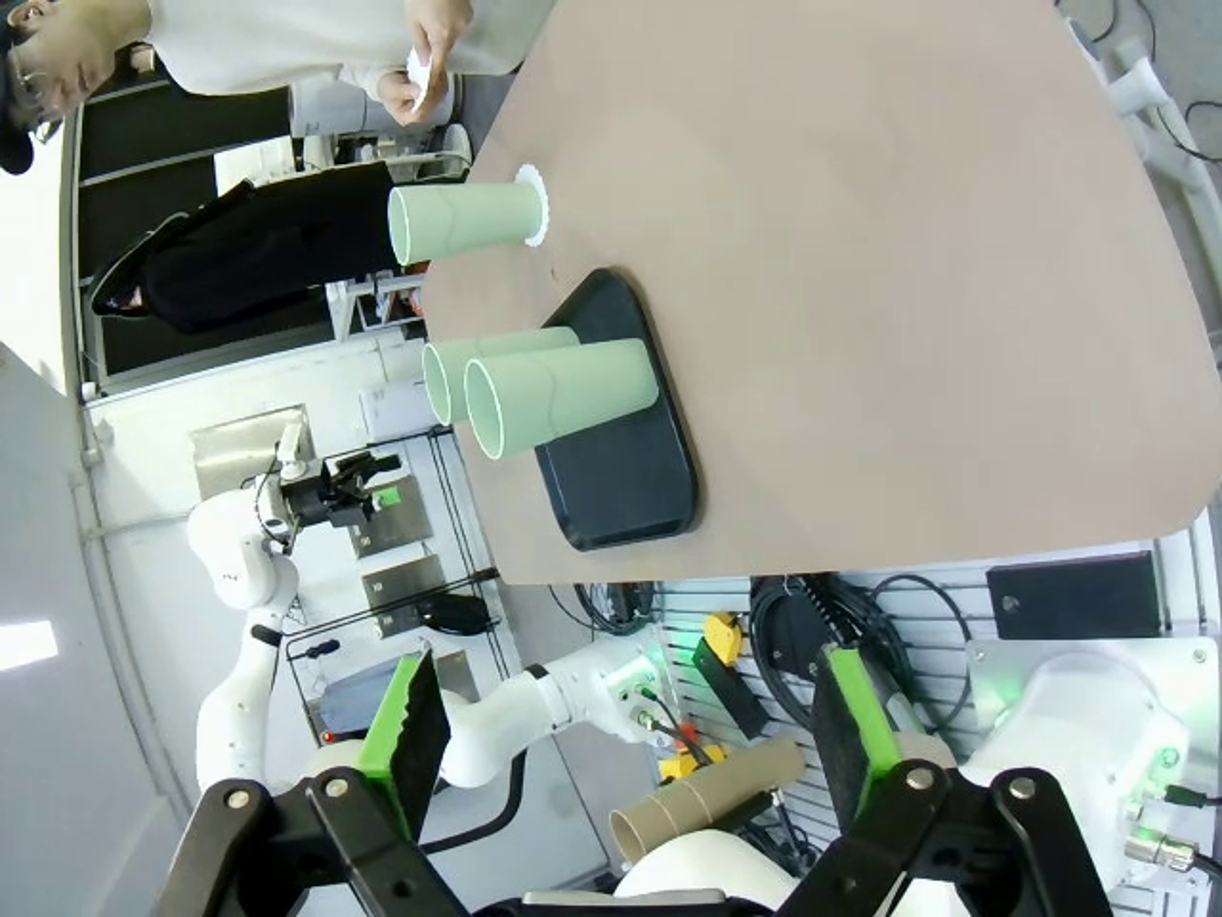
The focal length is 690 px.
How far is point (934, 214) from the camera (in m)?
0.331
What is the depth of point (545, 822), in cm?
434.9
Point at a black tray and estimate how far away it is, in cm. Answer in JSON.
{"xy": [621, 476], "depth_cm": 73.1}
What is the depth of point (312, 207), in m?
2.175
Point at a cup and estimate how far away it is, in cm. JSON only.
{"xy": [527, 400], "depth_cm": 54.6}
